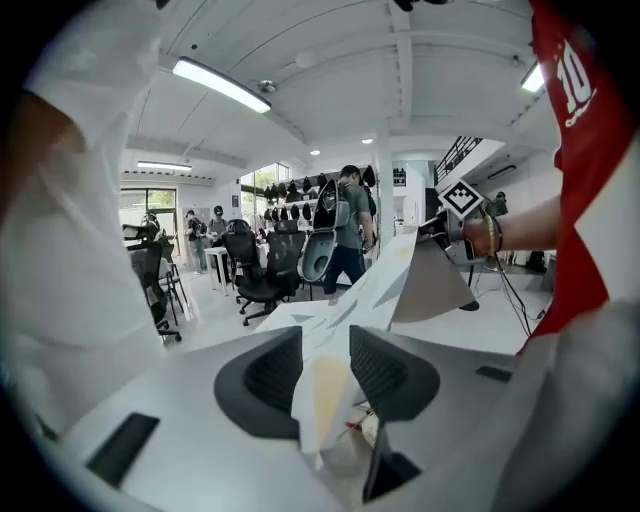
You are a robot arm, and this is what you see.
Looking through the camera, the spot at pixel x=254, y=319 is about 157.6cm away.
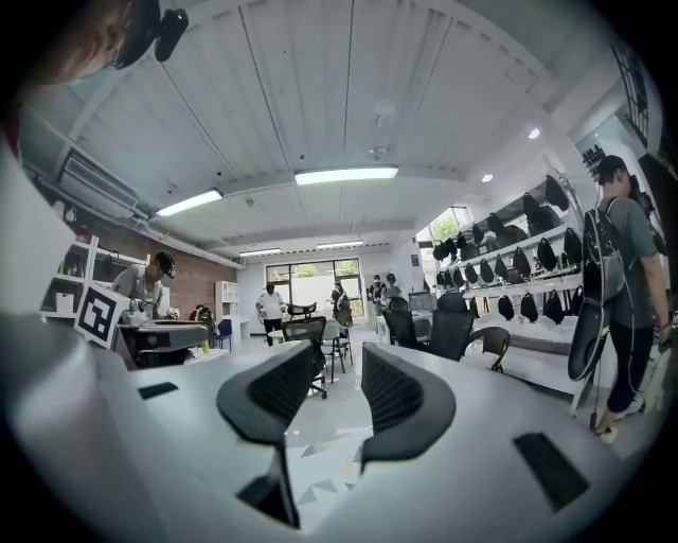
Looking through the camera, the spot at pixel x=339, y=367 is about 239.0cm away.
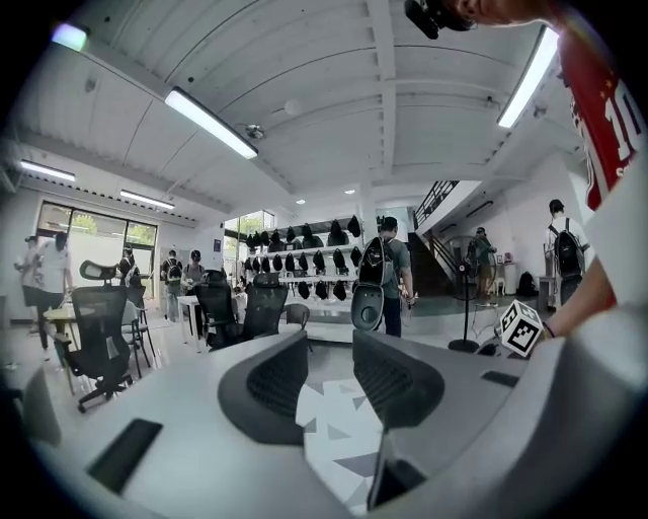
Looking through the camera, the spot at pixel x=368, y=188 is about 241.9cm away.
